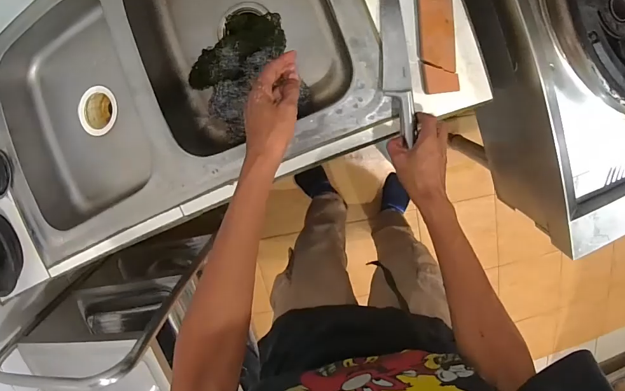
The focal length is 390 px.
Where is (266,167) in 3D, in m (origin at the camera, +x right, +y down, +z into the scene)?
(-0.050, -0.030, 0.422)

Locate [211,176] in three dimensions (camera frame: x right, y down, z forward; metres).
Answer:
(-0.166, -0.031, 0.626)

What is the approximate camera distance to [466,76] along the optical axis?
54.9 centimetres

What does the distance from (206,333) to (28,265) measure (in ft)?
2.06

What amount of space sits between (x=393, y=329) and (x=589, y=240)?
0.36 m

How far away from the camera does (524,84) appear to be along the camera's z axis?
51.2 cm

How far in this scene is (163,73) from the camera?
64.1 centimetres

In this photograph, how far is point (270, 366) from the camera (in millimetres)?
505

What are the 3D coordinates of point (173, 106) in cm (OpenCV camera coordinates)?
(-24.3, -15.5, 63.7)

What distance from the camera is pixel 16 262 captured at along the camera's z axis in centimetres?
65.1

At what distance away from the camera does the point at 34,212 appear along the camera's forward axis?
66.4 centimetres

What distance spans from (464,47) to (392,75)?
129 millimetres

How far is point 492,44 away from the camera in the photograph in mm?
564

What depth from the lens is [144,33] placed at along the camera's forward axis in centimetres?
60.4

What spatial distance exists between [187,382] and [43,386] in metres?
0.75

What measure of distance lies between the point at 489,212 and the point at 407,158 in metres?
0.96

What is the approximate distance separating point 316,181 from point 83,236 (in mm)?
744

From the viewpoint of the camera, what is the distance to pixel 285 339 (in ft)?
1.75
